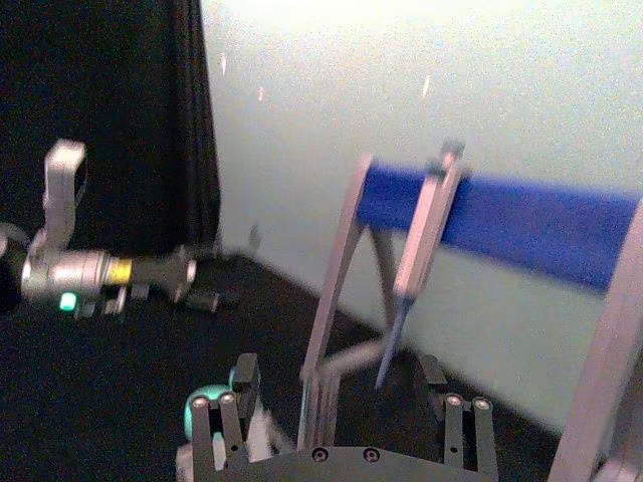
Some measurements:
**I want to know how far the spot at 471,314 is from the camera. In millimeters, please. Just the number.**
486

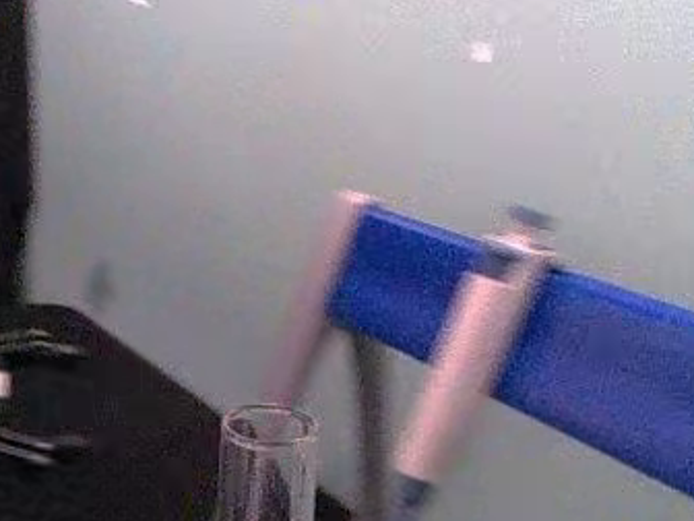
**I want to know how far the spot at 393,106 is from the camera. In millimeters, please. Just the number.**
598

